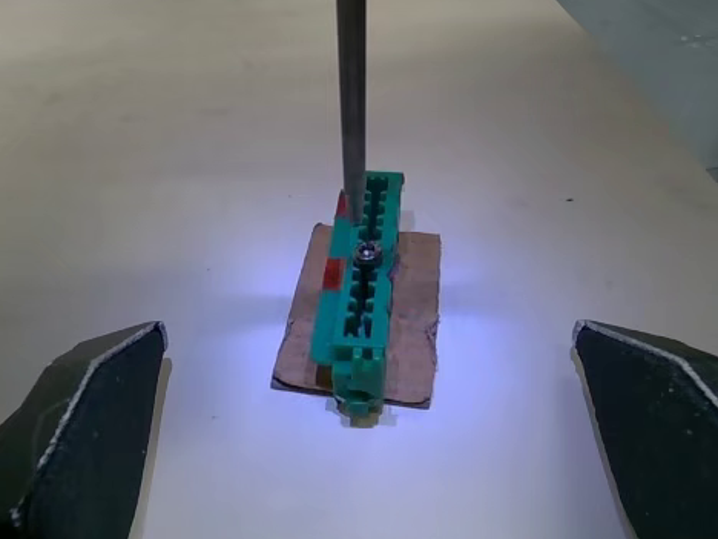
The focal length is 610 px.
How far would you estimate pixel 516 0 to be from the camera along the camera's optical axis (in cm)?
20.4

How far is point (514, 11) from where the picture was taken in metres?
0.20

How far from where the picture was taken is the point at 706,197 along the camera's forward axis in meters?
0.13

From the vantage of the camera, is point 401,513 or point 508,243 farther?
point 508,243

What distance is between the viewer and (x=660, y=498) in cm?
7.5

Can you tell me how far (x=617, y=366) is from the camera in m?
0.09

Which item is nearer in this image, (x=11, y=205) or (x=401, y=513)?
(x=401, y=513)

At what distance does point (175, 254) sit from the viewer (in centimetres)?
12.5

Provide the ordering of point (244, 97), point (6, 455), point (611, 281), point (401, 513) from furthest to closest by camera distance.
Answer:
point (244, 97) > point (611, 281) > point (401, 513) > point (6, 455)

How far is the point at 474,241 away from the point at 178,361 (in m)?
0.06

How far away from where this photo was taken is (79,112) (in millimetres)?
164

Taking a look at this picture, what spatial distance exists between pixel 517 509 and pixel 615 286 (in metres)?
0.05

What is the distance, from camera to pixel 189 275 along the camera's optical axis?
0.12 meters

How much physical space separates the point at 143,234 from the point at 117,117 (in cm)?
5.0

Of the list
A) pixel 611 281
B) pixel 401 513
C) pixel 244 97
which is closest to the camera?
pixel 401 513

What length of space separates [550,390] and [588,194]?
0.05m

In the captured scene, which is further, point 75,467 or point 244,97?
point 244,97

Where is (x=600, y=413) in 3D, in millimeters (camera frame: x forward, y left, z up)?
(89, -35, -21)

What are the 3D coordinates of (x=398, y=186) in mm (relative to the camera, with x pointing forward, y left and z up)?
(111, -7, 15)

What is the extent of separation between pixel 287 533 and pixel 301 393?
24 mm

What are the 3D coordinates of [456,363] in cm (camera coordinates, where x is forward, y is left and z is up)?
(10.7, -1.7, -1.7)

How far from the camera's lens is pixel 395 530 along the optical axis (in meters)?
0.09

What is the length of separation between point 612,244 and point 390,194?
0.05 m
